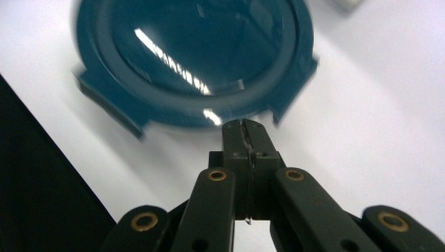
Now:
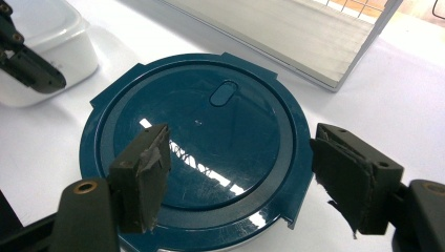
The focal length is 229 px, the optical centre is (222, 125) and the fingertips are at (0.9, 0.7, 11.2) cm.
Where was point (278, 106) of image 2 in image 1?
[290, 21]
